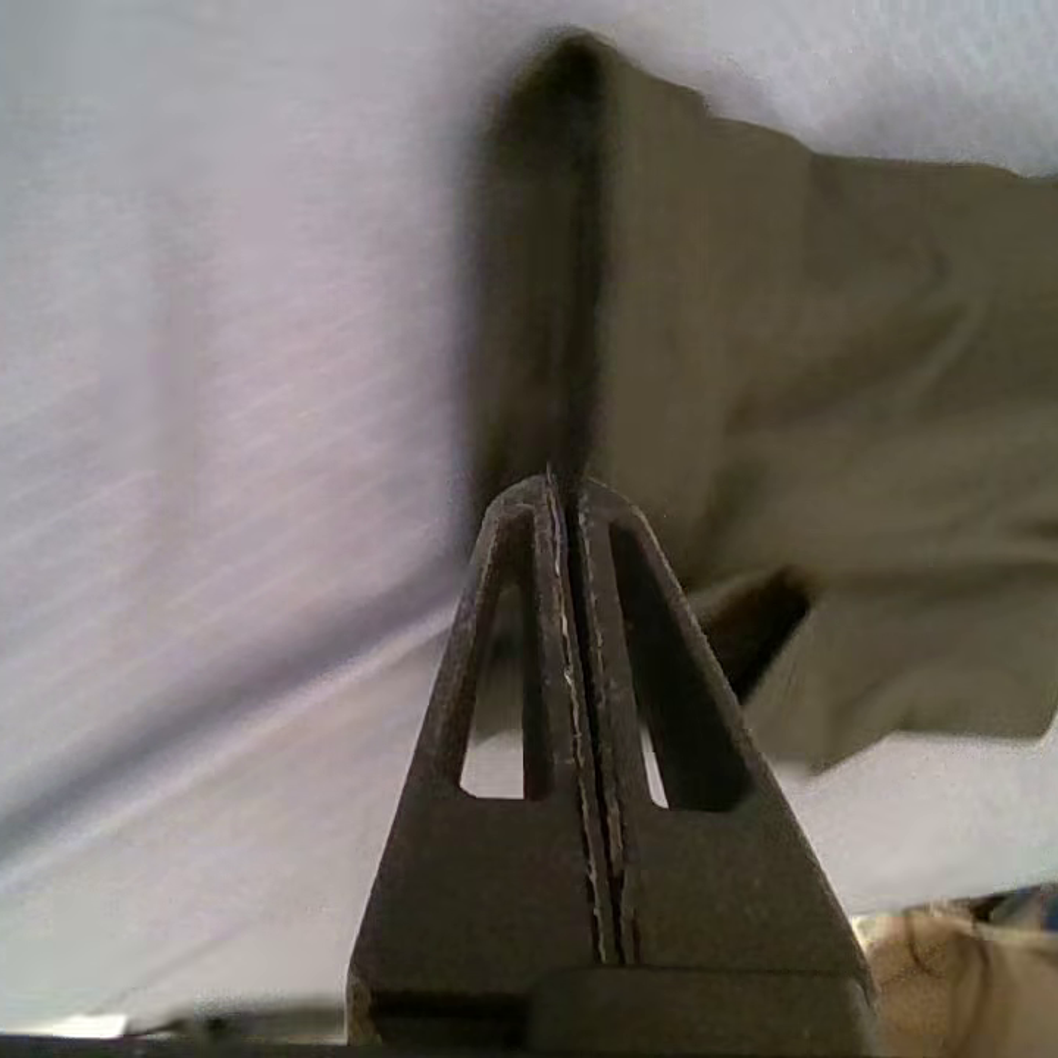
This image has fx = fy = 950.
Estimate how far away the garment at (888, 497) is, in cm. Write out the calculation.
True size ≈ 15.4 cm
Opposite edges: (843, 756), (947, 165)
Size in pixels = √((947 - 843)² + (756 - 165)²) = 600 px
Depth = focal length · true size / size in pixels = 950 · 15.4 / 600 = 24.4 cm
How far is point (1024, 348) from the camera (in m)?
0.247
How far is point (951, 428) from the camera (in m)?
0.240
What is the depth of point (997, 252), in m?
0.238
